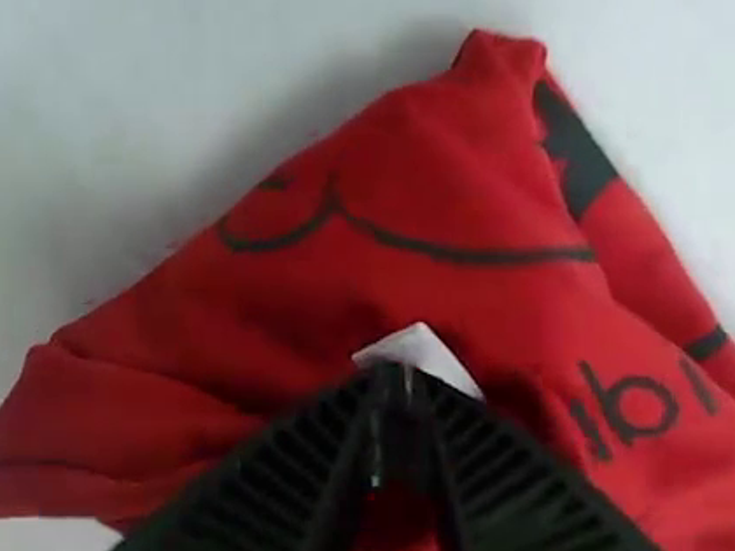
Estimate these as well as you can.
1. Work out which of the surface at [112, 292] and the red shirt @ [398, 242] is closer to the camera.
It's the red shirt @ [398, 242].
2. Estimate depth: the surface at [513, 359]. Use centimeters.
The surface at [513, 359] sits about 13.5 cm away.
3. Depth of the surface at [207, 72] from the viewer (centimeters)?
Roughly 15.5 cm from the viewpoint.
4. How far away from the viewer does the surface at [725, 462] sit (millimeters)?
I'd say 139 mm.
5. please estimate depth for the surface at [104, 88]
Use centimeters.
Around 15.5 cm.
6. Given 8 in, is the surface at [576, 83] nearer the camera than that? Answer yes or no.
yes
